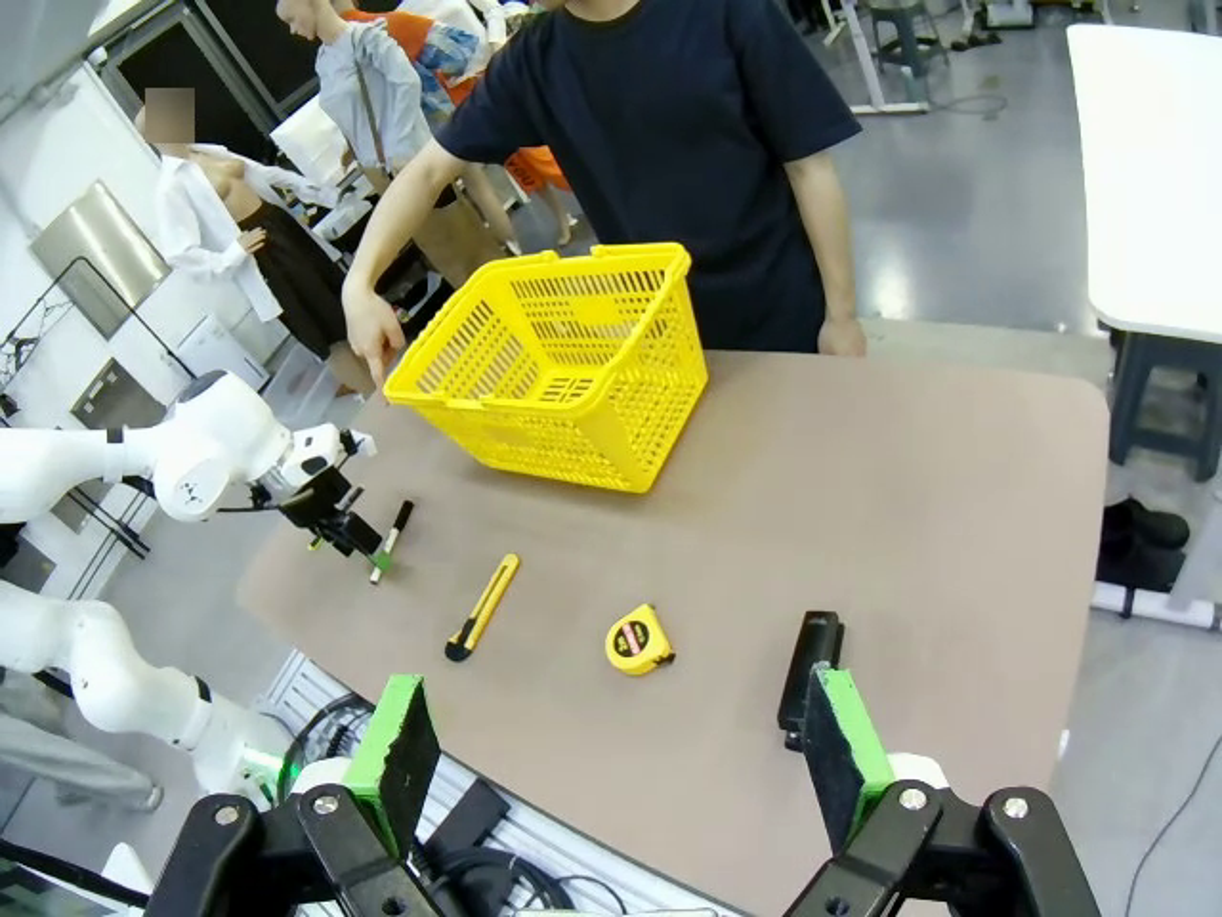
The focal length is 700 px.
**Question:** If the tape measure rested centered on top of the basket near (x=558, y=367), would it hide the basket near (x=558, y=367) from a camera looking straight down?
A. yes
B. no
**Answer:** B

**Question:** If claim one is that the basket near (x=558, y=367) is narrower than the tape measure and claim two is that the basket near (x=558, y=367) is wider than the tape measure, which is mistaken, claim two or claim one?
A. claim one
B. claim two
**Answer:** A

